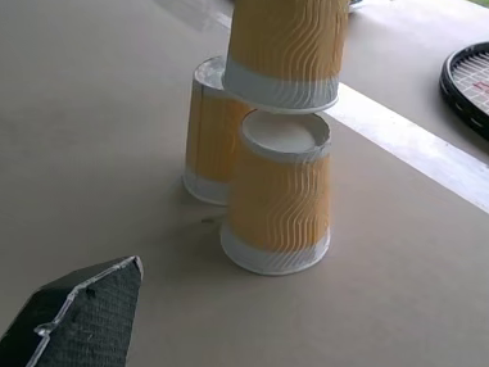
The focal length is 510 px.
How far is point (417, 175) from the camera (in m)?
0.392
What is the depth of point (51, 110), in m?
0.423
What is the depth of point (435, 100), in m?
0.487
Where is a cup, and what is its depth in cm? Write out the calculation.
Position in the image: (288, 35)
Opposite edges: (234, 9), (345, 26)
Size in the image = sqrt((345 - 234)^2 + (26 - 9)^2) = 112 px
True size ≈ 5.8 cm
Depth = focal length * true size / size in the image = 510 * 5.8 / 112 = 26.4 cm
